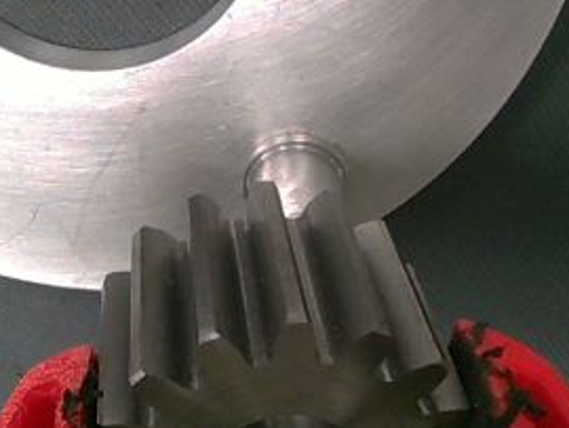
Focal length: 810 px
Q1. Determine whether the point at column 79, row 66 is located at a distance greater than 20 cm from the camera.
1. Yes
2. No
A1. 2.

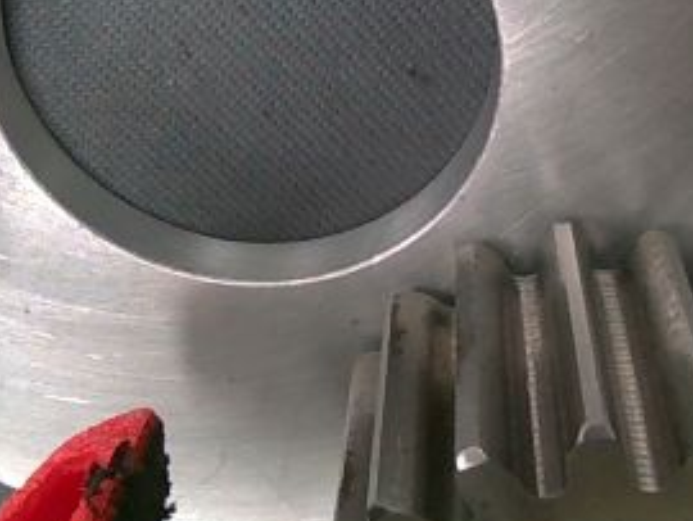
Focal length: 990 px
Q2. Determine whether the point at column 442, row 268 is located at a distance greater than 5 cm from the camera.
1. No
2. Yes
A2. 2.

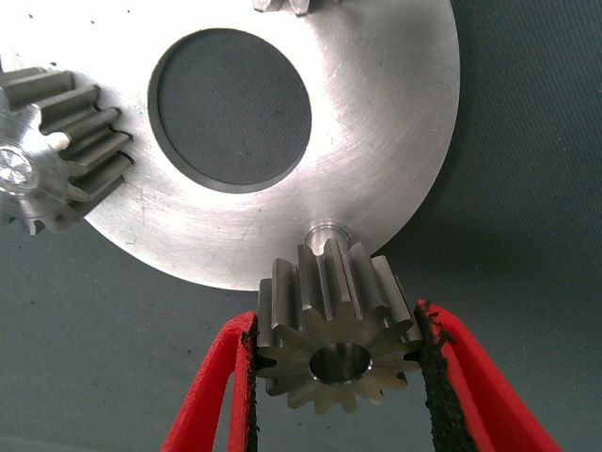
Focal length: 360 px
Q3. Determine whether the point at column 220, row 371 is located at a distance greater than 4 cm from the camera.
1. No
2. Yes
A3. 2.

